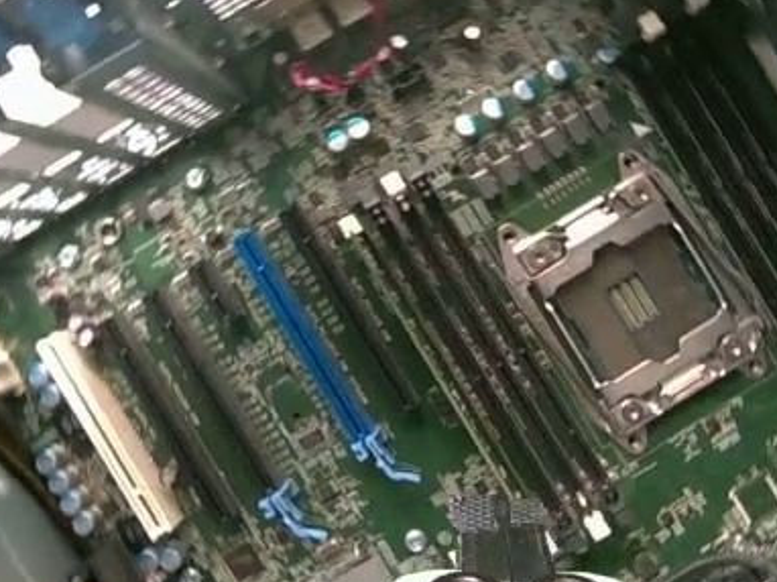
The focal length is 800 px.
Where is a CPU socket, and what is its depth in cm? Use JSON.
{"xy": [631, 289], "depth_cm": 31.6}
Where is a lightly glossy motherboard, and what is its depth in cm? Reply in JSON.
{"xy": [550, 263], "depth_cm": 31.1}
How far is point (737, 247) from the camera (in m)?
0.314
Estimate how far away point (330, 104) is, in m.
0.317
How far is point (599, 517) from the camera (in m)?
0.300
